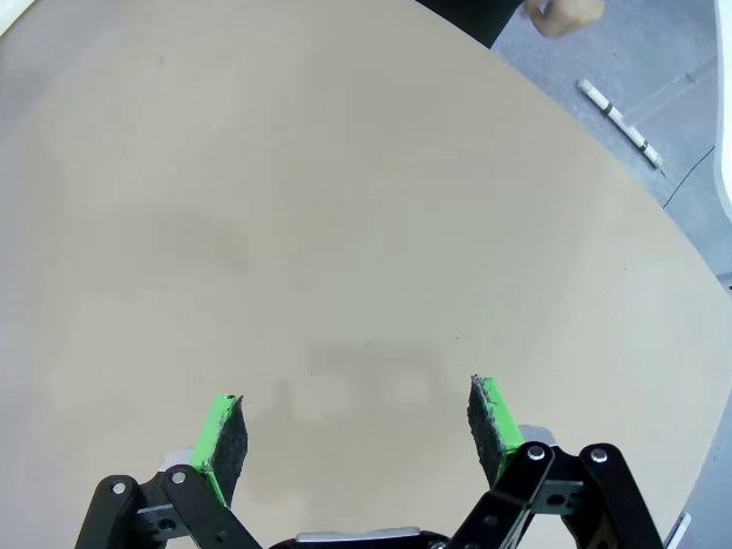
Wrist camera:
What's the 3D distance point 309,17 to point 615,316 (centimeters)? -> Roughly 34.8 centimetres.
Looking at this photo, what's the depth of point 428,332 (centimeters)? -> Roughly 27.7 centimetres.
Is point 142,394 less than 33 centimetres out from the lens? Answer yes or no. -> Yes.
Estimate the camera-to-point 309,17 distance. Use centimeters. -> Roughly 30.1 centimetres.
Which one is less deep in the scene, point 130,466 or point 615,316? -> Point 130,466.
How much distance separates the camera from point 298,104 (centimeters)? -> Roughly 28.7 centimetres.
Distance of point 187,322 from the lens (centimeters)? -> Roughly 25.2 centimetres.
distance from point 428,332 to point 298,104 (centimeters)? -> Roughly 18.3 centimetres.
